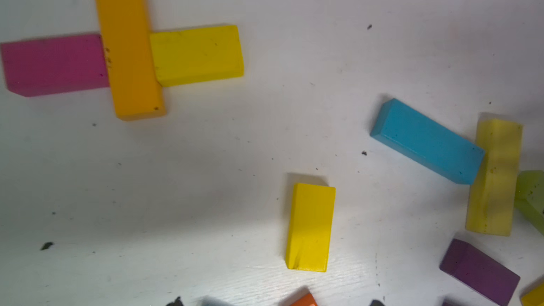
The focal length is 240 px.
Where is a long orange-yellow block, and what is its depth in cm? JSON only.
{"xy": [126, 44], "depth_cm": 15.8}
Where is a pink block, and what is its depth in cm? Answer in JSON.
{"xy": [51, 63], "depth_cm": 15.3}
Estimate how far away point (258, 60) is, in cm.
18.3
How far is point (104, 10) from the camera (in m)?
0.156
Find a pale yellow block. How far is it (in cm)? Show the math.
Location: (495, 176)
Edges: (487, 234), (501, 119)
Apparent size = √((501 − 487)² + (234 − 119)²) = 116 px
Physical size ≈ 8.9 cm
Distance = focal length × physical size ÷ apparent size = 240 × 8.9 ÷ 116 = 18.4 cm
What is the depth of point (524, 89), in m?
0.214
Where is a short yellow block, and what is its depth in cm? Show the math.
Location: (309, 227)
Edges: (288, 225), (331, 230)
Apparent size = √((331 − 288)² + (230 − 225)²) = 43 px
Physical size ≈ 3.2 cm
Distance = focal length × physical size ÷ apparent size = 240 × 3.2 ÷ 43 = 17.9 cm
